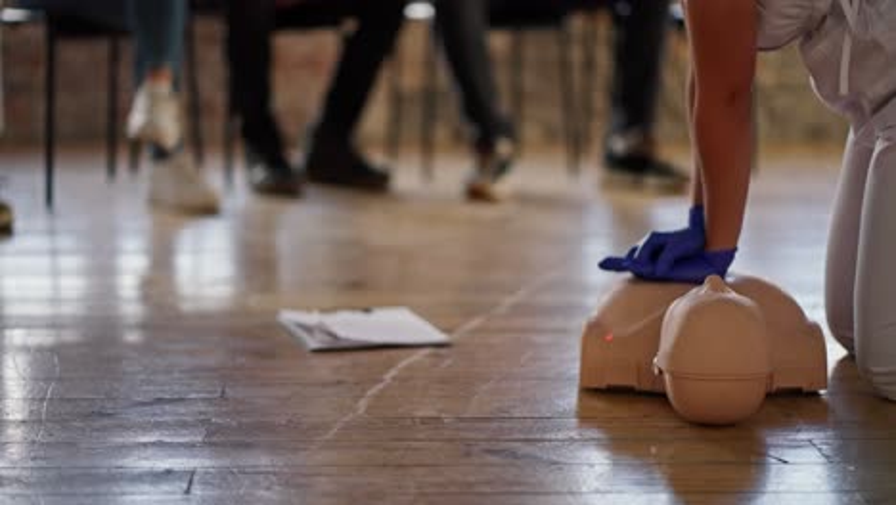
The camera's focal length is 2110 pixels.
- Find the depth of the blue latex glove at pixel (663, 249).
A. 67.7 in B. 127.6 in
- B
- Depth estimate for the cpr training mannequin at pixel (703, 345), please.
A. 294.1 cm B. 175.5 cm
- A
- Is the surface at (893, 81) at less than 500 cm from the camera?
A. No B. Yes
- B
